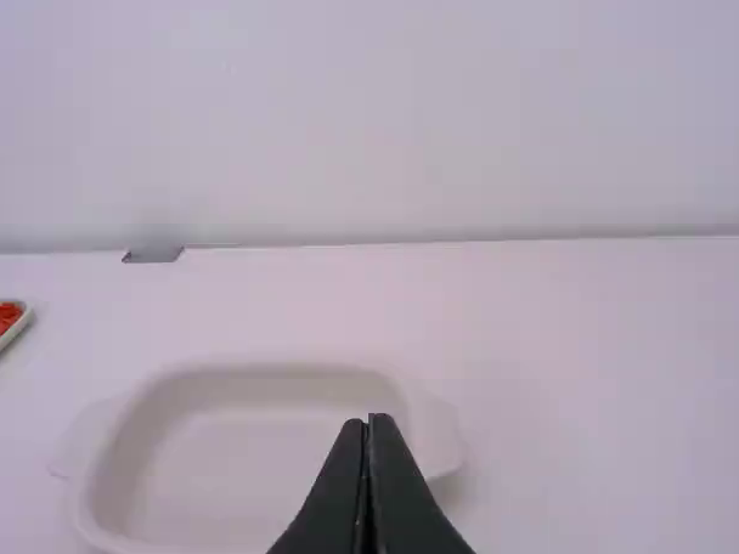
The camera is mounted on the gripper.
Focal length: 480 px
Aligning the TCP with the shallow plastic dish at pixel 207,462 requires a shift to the left.
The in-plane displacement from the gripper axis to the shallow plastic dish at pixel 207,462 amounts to 11 centimetres to the left and 18 centimetres down.
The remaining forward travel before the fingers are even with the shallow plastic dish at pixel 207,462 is 16 centimetres.
